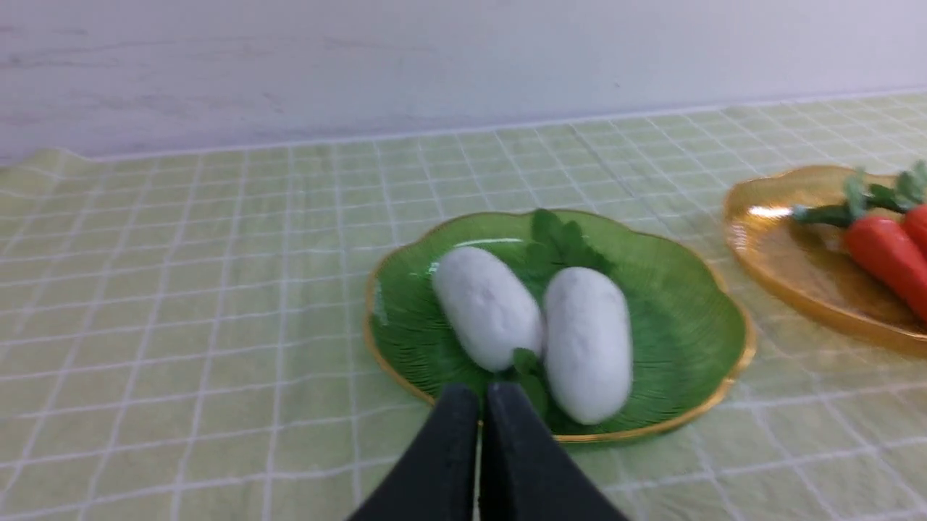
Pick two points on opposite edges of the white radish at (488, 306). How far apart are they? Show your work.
Actual size ≈ 5.4 cm
Edges: (452, 326), (525, 287)
Size in pixels = √((525 − 452)² + (326 − 287)²) = 83 px
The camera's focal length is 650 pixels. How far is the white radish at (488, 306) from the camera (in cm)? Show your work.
Depth = focal length × actual size / size in pixels = 650 × 5.4 / 83 = 42.3 cm
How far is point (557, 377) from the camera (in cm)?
37.4
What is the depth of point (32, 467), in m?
0.37
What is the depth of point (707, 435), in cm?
37.8
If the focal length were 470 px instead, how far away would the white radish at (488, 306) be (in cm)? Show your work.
Depth = focal length × actual size / size in pixels = 470 × 5.4 / 83 = 30.6 cm
